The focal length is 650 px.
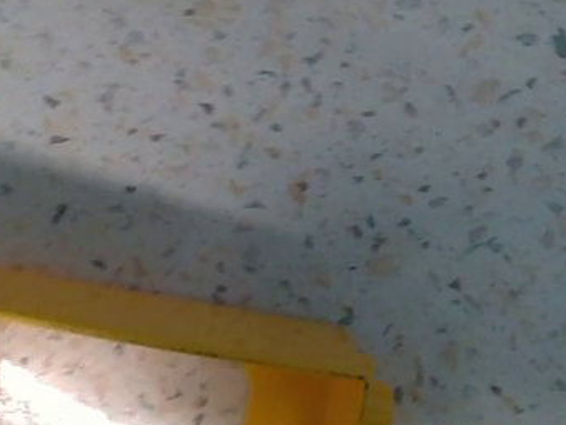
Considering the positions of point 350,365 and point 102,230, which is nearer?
point 350,365

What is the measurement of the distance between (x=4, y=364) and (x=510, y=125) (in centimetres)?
10.7

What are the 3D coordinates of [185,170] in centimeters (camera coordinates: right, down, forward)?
(-1.9, -0.8, 12.3)

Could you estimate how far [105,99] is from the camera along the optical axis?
124mm

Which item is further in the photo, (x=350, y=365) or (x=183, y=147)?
(x=183, y=147)

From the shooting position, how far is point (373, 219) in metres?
0.122

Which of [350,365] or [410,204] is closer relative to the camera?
[350,365]

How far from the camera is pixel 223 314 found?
0.382ft

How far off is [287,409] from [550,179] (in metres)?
0.063

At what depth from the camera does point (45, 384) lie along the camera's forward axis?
12.6 cm

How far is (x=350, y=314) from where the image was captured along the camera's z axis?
0.122 metres

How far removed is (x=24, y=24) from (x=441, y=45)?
79mm

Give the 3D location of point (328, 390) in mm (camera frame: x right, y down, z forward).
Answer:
(8, 33, 121)

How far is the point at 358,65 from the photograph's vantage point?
12.1 centimetres

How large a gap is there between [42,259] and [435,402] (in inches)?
3.15

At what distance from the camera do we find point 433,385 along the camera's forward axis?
0.400 feet

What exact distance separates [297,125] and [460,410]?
0.198 ft

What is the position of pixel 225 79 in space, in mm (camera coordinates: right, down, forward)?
(-11, -25, 122)

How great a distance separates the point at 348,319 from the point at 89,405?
54 millimetres

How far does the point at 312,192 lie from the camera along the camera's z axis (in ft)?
0.400

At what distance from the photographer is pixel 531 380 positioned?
0.121 m
